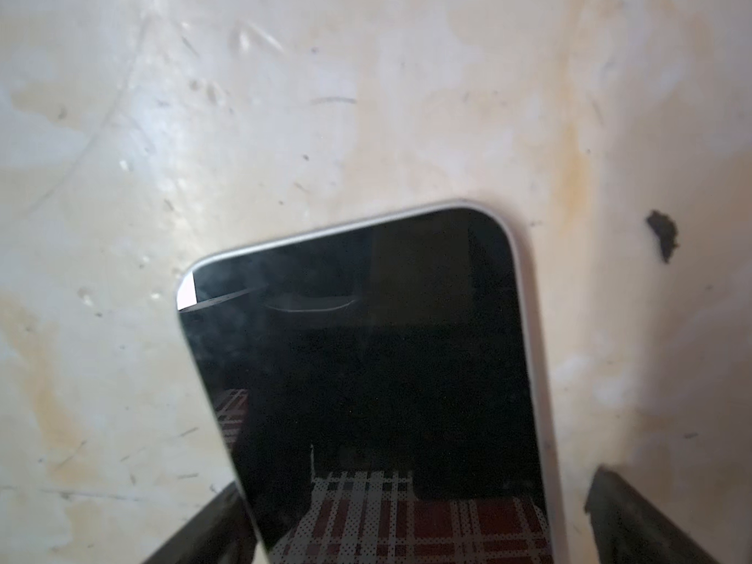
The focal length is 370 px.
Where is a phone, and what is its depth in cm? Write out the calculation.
Position in the image: (358, 333)
Edge pixels: (236, 472), (541, 409)
Apparent size = √((541 − 236)² + (472 − 409)²) = 311 px
Physical size ≈ 7.6 cm
Depth = focal length × physical size / apparent size = 370 × 7.6 / 311 = 9.0 cm
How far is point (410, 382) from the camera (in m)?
0.09
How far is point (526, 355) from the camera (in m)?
0.09
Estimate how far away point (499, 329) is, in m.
0.08
